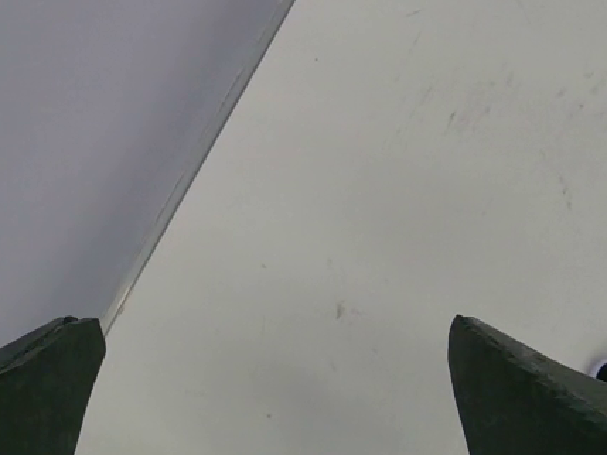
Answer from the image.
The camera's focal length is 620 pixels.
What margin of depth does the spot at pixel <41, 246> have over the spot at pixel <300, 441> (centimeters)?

Approximately 6.2cm

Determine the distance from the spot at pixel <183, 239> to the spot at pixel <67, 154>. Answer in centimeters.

Approximately 11.0cm

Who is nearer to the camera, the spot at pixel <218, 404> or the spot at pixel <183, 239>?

The spot at pixel <218, 404>

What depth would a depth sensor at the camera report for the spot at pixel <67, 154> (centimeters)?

Approximately 45.8cm

